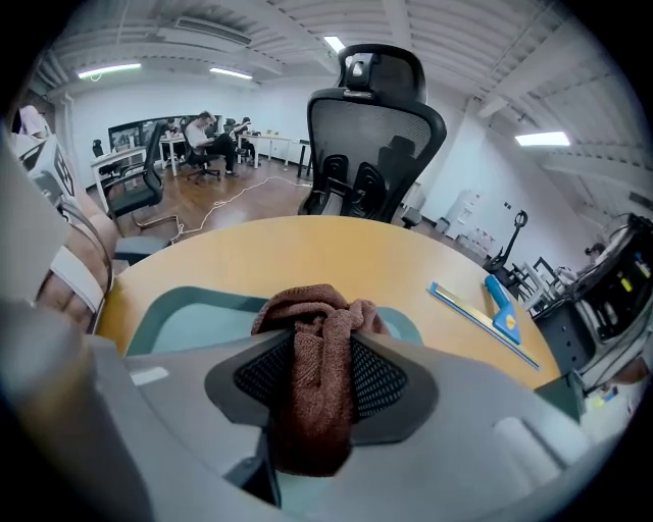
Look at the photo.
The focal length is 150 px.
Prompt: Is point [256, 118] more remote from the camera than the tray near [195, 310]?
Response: Yes.

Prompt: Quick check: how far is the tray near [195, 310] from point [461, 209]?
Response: Approximately 12.9 feet.

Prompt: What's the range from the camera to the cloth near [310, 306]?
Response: Approximately 0.3 feet.

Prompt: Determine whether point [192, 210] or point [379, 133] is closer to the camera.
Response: Point [379, 133].

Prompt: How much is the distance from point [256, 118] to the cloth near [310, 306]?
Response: Approximately 17.6 feet.

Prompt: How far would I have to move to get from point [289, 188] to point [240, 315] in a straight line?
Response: Approximately 9.4 feet.

